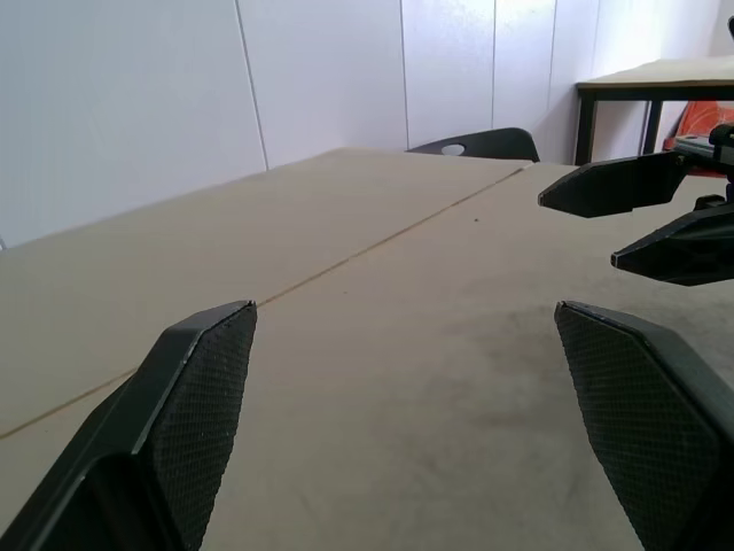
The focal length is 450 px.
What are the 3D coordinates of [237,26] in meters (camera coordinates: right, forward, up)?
(-0.176, 0.631, 0.353)

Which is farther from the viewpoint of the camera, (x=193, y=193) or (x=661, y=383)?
(x=193, y=193)

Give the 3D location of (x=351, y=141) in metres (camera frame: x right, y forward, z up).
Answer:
(-0.023, 0.826, 0.249)

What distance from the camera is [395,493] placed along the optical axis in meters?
0.175

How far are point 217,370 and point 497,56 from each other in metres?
1.137

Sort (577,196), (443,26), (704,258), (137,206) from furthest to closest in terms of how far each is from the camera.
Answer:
(443,26) > (137,206) > (577,196) > (704,258)

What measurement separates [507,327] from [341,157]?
554mm

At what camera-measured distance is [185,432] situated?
0.067m

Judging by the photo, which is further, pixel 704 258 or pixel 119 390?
pixel 704 258

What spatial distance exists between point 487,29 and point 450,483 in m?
1.055

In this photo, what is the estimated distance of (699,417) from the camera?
0.061 metres

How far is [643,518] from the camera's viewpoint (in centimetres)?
7.2

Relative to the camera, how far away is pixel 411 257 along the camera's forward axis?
36.6cm

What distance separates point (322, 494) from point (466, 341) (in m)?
0.120

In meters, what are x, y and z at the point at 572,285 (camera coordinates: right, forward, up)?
(0.137, 0.296, -0.004)

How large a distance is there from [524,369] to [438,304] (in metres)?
0.079

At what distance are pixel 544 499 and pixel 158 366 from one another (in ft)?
0.492

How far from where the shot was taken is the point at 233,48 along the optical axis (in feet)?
2.084

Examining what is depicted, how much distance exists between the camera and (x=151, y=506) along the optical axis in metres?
0.060

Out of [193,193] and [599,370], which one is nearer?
[599,370]

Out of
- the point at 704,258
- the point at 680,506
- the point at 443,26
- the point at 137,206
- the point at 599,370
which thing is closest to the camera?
the point at 680,506

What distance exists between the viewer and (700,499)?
0.060 meters

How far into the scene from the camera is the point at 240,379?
0.094 metres
